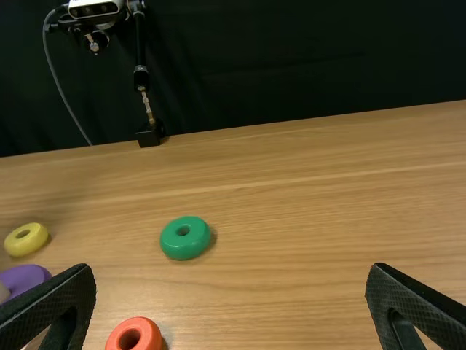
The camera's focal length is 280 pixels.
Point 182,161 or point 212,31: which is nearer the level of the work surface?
point 182,161
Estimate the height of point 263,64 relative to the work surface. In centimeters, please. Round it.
10 centimetres
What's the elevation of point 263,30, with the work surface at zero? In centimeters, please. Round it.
17 centimetres
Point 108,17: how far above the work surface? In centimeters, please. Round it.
24 centimetres
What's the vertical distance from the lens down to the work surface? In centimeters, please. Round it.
23 centimetres
